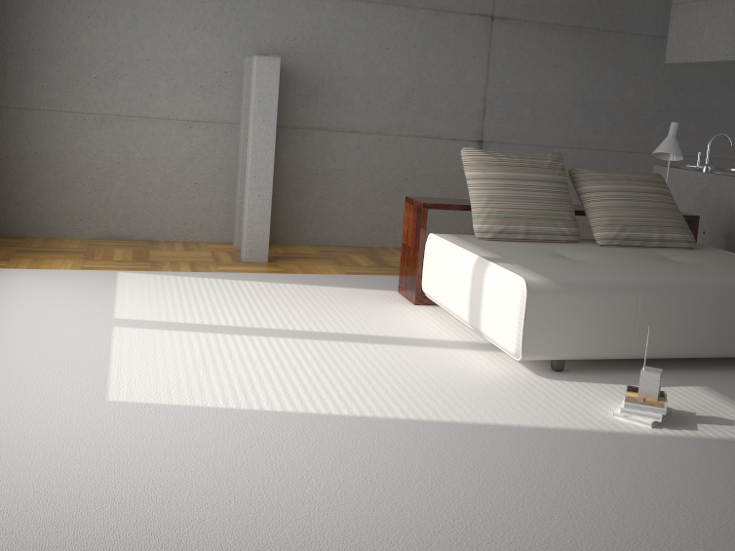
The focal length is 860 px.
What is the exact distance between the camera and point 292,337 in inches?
196

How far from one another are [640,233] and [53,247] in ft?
15.2

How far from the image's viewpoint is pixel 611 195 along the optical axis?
19.6ft

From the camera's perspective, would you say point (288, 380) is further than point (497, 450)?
Yes

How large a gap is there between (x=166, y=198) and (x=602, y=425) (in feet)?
16.4

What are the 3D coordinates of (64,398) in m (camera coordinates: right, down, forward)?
(-1.29, 0.52, 3.81)

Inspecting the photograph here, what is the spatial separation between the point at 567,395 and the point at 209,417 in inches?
69.2

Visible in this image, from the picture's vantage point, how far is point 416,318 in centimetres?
564

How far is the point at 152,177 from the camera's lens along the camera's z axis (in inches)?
304

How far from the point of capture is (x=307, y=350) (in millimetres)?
4749

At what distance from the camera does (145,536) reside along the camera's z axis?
270cm

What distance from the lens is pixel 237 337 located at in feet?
16.1

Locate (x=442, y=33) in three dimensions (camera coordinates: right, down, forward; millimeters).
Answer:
(714, -2320, 8105)

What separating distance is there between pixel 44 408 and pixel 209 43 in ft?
15.4

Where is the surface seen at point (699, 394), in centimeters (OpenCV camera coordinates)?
(172, 62, 445)

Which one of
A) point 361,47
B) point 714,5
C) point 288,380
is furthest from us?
point 361,47

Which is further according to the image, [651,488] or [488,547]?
[651,488]

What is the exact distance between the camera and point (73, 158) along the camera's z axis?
24.6ft

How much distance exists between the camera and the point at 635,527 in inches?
116

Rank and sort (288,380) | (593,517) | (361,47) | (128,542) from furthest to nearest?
(361,47), (288,380), (593,517), (128,542)

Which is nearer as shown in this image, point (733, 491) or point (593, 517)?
point (593, 517)

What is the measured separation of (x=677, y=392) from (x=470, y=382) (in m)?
1.10

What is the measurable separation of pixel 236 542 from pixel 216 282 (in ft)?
12.3
